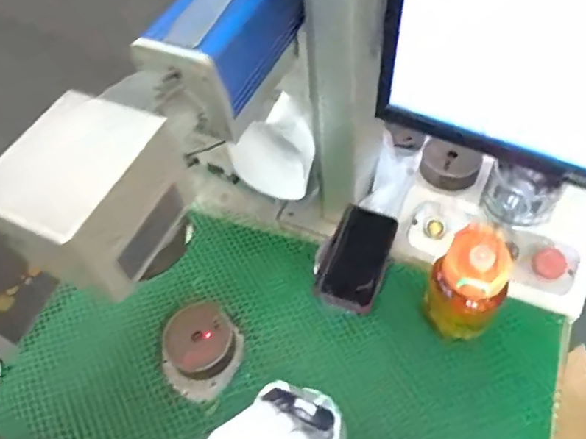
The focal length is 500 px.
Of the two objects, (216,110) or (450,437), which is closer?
(216,110)

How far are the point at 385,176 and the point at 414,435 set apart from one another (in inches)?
14.49

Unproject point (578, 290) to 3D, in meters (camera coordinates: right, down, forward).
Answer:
(0.377, 0.092, 0.677)

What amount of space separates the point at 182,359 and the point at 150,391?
0.202 feet

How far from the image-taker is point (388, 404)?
2.132 ft

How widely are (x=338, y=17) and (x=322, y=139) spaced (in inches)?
6.86

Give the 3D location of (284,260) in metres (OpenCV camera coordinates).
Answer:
(-0.012, 0.060, 0.759)

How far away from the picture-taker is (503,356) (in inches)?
26.02

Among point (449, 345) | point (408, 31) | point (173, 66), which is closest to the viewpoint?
point (173, 66)

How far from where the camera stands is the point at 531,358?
655 millimetres

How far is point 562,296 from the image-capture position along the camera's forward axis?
67.8cm

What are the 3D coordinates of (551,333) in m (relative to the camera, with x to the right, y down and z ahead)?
(0.335, 0.146, 0.668)

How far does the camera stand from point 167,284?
29.01 inches

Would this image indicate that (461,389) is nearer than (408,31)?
Yes

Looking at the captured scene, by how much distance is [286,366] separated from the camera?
0.676 m

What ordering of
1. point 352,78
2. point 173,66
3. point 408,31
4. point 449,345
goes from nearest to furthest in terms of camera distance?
point 173,66 → point 352,78 → point 449,345 → point 408,31

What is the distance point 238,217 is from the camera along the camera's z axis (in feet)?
2.690

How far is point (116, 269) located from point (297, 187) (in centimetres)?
39.7

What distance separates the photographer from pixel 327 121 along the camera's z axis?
25.53 inches

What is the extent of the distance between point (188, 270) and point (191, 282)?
0.066 ft

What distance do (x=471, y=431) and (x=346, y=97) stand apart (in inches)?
17.06

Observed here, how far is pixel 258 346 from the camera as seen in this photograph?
0.693 m
